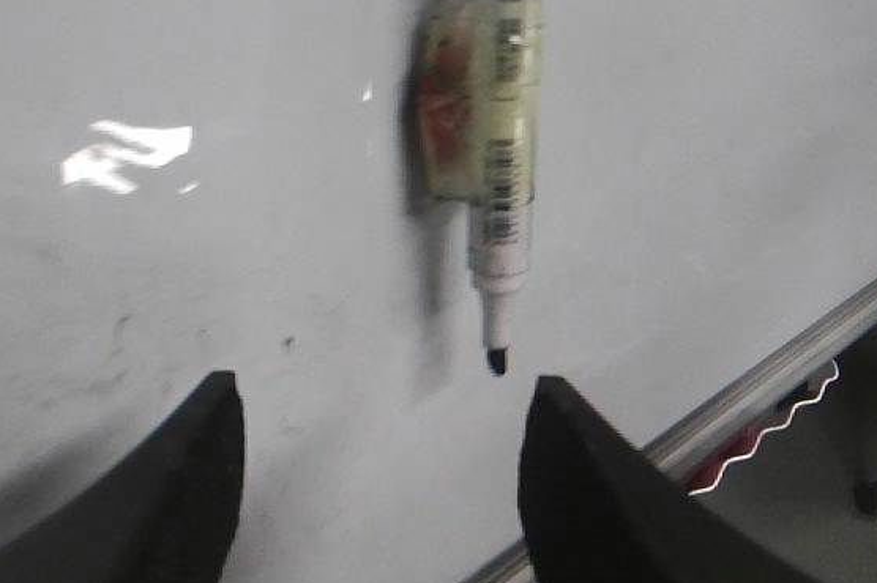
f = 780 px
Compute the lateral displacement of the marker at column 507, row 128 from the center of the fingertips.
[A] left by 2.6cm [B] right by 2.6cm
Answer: B
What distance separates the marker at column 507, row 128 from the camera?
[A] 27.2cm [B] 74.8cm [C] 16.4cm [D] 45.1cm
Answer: C
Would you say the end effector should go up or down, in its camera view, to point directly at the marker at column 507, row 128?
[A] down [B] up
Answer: B
